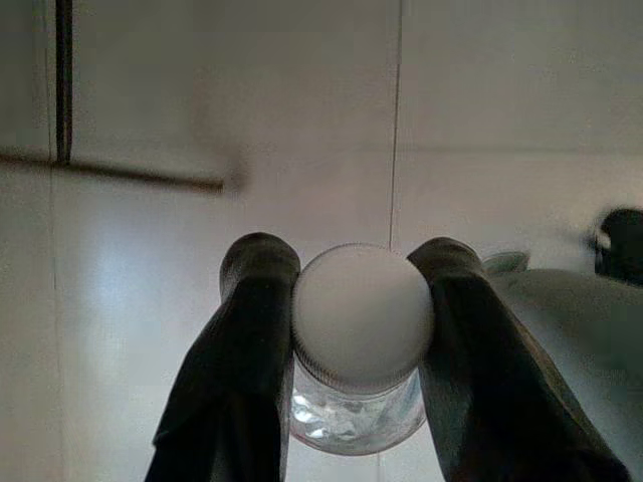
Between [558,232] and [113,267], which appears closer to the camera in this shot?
[558,232]

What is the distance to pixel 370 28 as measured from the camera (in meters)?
0.588

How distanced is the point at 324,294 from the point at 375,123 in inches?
22.00

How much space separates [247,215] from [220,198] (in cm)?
5.4

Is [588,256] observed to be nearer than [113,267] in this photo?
Yes

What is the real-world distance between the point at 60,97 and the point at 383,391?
0.748 meters

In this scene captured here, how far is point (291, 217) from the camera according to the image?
638mm

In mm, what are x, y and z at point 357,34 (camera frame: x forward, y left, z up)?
(591, -46, 301)

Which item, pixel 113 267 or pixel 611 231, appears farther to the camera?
pixel 113 267

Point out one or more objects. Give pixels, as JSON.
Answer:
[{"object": "clear bottle", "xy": [362, 345]}]

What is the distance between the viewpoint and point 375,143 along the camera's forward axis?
604mm

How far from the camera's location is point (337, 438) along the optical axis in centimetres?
10.8

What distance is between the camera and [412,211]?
0.605 metres

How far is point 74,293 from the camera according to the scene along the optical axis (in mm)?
753

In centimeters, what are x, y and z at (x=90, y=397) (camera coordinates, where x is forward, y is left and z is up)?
(77.2, 44.9, -30.0)

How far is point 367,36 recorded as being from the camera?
0.589m

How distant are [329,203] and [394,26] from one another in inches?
10.71

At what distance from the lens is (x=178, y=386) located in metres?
0.061
